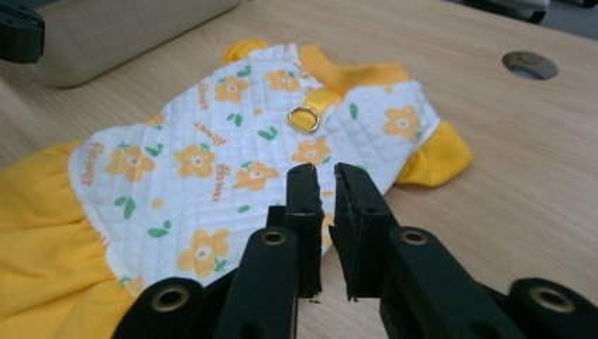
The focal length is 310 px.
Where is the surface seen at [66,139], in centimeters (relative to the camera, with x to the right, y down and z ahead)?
(-19.3, -2.5, 25.3)

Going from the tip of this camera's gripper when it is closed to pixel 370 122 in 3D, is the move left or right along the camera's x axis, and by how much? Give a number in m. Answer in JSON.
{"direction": "right", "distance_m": 0.042}

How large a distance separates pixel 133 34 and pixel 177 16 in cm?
5.3

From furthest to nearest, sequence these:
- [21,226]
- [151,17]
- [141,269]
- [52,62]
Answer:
1. [151,17]
2. [52,62]
3. [21,226]
4. [141,269]

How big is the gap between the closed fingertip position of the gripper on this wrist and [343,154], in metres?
0.109

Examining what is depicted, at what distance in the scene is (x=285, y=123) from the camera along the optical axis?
0.238 meters

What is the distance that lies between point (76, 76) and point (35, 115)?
0.049 meters

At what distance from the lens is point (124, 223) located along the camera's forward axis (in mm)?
193

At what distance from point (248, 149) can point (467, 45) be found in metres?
0.263

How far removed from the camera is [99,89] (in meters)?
0.294

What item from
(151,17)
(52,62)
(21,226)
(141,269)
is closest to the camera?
(141,269)

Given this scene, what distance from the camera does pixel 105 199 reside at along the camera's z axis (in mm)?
202

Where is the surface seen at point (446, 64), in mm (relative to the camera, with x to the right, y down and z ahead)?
(147, -104, 303)

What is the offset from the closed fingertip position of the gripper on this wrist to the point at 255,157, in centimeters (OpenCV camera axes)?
(-3.9, -1.5, 10.8)

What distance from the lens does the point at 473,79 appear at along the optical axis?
28.6 centimetres

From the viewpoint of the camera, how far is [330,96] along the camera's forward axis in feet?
0.812

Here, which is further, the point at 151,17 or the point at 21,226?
the point at 151,17

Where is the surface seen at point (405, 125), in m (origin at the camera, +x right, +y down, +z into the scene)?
(0.075, -0.031, 0.214)

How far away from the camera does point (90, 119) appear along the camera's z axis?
267 millimetres

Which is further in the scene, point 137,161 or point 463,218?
point 137,161

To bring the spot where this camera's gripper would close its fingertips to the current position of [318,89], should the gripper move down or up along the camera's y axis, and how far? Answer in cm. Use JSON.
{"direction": "up", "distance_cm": 7.2}

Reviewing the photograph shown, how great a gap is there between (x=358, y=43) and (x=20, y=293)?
34.0 cm

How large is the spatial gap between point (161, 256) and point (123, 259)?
0.082 feet

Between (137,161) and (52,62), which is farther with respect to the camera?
(52,62)

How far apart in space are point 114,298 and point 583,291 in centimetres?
25.5

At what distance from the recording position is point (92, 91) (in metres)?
0.293

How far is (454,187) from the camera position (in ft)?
0.699
